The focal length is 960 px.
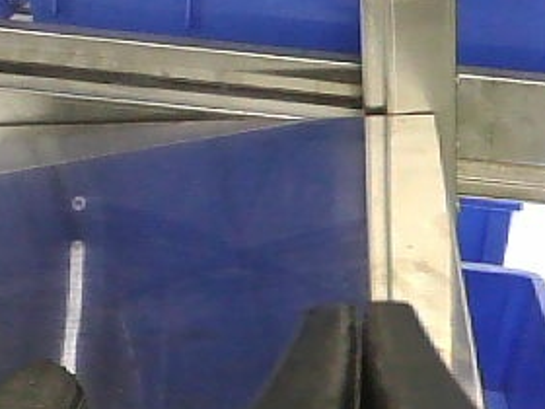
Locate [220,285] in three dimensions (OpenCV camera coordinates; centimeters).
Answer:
(-2.5, 3.9, 47.9)

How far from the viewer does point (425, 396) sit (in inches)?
3.68

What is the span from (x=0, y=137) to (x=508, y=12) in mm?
376

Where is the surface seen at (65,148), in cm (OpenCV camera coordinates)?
(-13.4, -3.7, 64.6)

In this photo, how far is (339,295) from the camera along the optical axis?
46.4cm

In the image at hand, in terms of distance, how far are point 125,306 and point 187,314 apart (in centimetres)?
3.2

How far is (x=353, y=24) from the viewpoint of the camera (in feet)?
2.407

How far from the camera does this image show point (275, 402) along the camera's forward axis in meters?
0.095

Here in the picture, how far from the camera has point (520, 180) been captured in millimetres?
748

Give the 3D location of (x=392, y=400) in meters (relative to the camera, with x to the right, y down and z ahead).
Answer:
(0.012, 0.019, 0.094)

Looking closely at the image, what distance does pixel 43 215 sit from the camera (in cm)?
56.0

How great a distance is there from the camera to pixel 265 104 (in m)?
0.696

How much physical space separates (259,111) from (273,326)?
27.6cm

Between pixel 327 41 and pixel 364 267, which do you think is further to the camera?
pixel 327 41

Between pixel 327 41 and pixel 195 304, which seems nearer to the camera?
pixel 195 304

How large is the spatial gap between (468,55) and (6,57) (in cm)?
34.2

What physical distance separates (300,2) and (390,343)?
64.7 centimetres

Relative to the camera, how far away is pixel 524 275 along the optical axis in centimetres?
121.7

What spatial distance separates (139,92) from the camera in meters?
0.697

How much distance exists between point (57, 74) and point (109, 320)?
1.022ft
